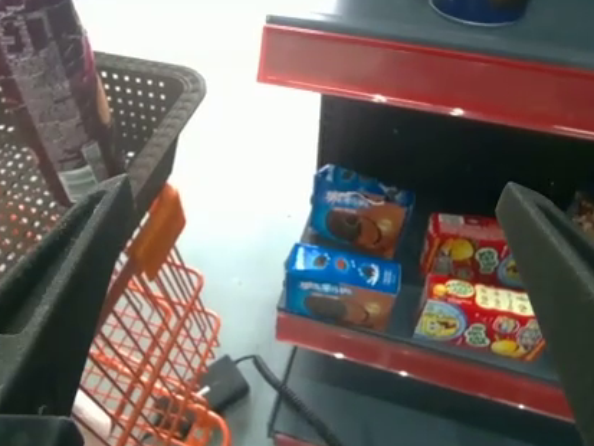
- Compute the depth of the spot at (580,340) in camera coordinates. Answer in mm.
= 95
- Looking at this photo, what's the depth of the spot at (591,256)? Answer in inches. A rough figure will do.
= 4
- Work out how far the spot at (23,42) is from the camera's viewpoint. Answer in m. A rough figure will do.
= 0.27
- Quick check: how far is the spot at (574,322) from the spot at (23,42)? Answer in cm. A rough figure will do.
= 31
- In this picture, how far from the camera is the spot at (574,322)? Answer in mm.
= 97
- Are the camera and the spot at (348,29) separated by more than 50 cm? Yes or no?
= No
